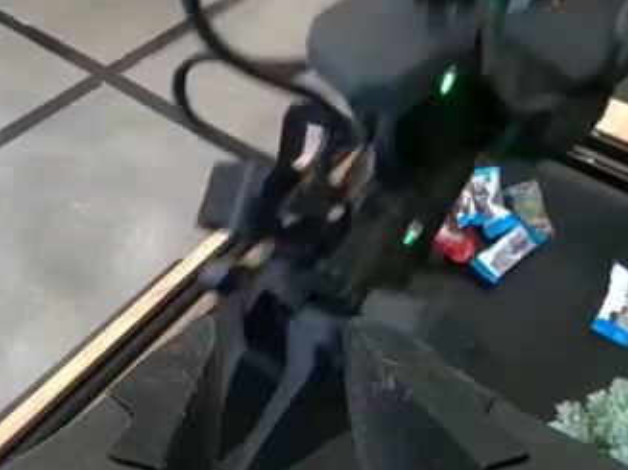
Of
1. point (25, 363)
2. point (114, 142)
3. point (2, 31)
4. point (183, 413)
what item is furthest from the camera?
point (2, 31)

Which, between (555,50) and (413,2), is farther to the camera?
(555,50)

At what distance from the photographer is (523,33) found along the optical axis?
0.33 meters

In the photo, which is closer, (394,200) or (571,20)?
(394,200)

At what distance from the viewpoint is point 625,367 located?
61.3cm

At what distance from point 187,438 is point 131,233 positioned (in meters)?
1.79

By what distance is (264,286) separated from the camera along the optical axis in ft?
1.01

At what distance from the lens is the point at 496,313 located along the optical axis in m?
0.64

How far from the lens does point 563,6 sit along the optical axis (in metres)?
0.35

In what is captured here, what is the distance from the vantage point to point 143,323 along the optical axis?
0.57 metres

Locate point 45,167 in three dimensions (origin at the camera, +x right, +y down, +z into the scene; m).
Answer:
(-0.872, -0.219, 1.921)

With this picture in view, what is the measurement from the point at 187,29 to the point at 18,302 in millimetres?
1441

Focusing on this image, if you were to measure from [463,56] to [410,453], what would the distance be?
21.4 centimetres

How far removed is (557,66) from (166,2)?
2663 mm

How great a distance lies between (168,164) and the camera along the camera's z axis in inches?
78.49

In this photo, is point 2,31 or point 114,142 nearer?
point 114,142

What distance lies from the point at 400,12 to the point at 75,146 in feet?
6.38

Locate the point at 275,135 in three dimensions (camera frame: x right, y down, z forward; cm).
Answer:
(-13.8, -34.2, 214.2)

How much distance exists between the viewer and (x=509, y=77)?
0.31m

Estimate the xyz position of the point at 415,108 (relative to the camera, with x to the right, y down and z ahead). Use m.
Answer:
(0.041, -0.053, 0.268)

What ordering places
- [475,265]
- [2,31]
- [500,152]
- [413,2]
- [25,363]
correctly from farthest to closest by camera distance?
[2,31]
[25,363]
[475,265]
[500,152]
[413,2]

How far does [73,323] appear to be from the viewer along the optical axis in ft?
5.10

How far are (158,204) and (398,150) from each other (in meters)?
1.66
